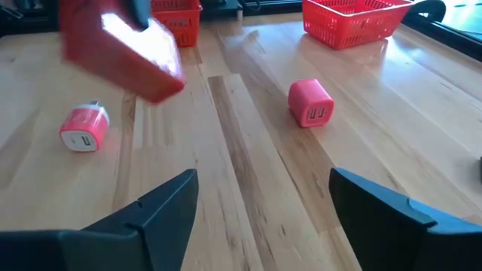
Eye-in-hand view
If the robot's leftward approach in the camera view was meant to end in line with the pink cube charger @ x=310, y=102, which error did it make, stopped short or overshot?
Answer: Overshot.
With view-space z negative in front of the camera, would the pink cube charger or the red block @ x=129, y=55 have a z of greater magnitude? Answer the red block @ x=129, y=55 or the pink cube charger.
Answer: The pink cube charger.
To reach the red block @ x=129, y=55 from the image centre, should the gripper move away from or towards the image's right edge?
Answer: Away from.
To move the pink cube charger onto the spot of the red block @ x=129, y=55 by the shortest path, which way does it go in the image, right or left?
Answer: Left.
To make the red block @ x=129, y=55 as far from the camera as the pink cube charger, which way would the red block @ x=129, y=55 need to move, away from the camera or toward the camera?
Answer: Away from the camera.
